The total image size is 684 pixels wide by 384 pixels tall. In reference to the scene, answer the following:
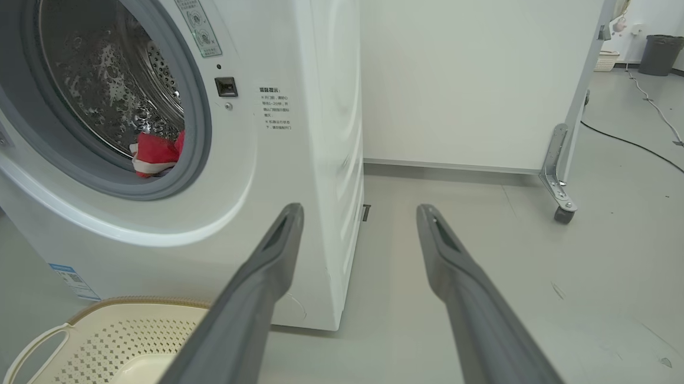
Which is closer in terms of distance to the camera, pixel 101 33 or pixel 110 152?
pixel 110 152

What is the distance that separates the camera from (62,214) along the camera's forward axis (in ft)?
1.465

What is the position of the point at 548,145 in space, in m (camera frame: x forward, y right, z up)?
(0.815, 0.604, 0.137)

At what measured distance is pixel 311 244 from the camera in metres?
0.396

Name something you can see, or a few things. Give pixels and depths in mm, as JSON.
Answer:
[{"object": "steel drum", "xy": [101, 72], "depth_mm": 556}, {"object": "empty cream basket", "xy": [107, 346], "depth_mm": 476}]

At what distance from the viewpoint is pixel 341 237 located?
511 mm

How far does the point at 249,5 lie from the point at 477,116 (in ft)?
2.394

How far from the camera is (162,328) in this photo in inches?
19.12

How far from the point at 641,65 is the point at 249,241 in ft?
11.090

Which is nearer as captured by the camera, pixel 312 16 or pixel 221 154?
pixel 312 16

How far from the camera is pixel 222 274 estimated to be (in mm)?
464

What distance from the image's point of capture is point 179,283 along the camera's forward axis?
49.9 centimetres

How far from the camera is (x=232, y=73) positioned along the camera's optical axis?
29.8cm

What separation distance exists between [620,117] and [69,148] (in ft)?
6.885

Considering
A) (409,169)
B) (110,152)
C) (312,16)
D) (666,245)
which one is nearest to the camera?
(312,16)

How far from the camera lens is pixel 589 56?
0.672 m

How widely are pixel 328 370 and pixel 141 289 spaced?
0.371m

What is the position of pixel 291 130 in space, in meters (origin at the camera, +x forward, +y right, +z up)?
(0.305, -0.053, 0.065)
